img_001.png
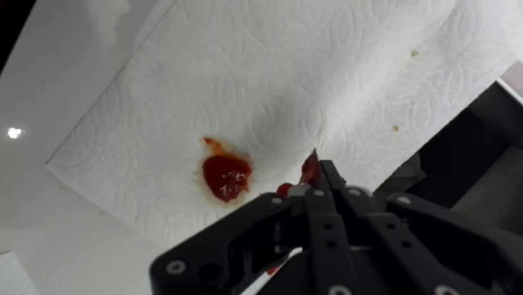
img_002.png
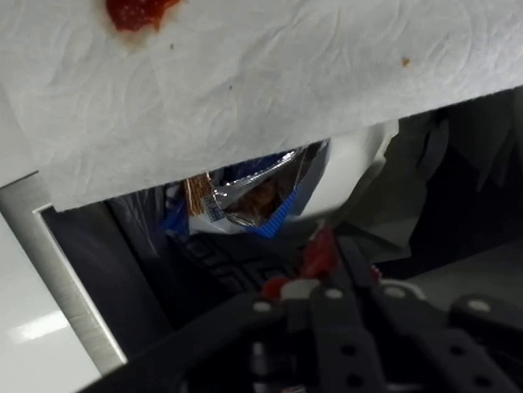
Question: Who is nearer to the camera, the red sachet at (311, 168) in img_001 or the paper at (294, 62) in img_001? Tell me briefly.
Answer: The nearer one is the red sachet.

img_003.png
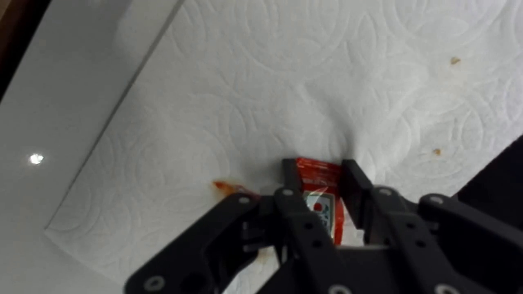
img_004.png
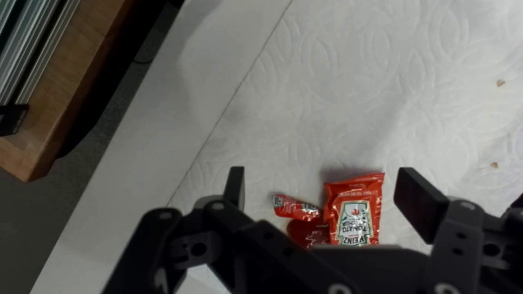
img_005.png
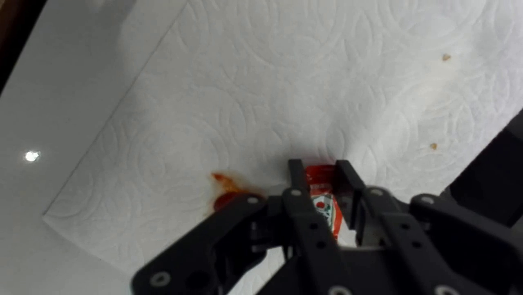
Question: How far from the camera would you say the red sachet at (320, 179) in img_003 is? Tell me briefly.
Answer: Estimated at 16.5 cm.

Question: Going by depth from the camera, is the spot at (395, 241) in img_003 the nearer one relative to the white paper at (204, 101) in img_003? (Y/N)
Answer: Y

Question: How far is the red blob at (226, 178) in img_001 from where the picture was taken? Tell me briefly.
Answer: Its depth is about 20.7 cm.

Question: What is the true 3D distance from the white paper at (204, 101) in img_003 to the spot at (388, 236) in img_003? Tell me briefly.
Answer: About 11.2 cm, straight-line.

